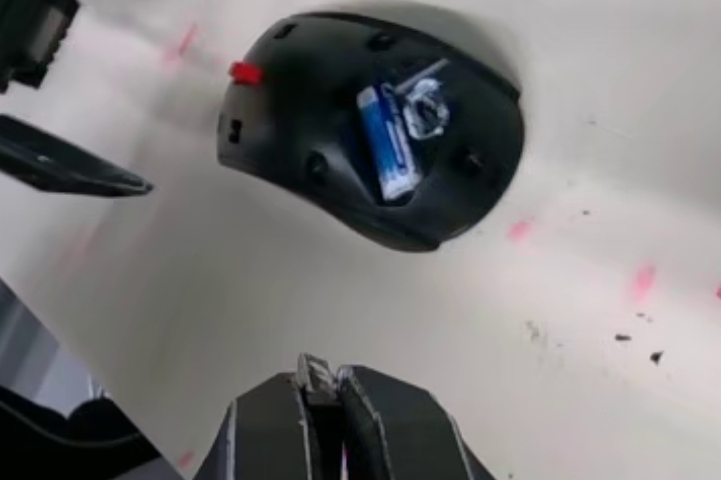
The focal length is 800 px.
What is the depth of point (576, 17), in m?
0.215
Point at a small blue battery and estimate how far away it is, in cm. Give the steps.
Location: (379, 110)
Edge pixels: (371, 87), (405, 197)
Span in pixels = √((405 - 371)² + (197 - 87)²) = 115 px
Actual span ≈ 3.2 cm
Distance = focal length × actual span / span in pixels = 800 × 3.2 / 115 = 22.3 cm
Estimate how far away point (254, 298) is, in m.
0.267
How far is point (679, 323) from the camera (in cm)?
18.2
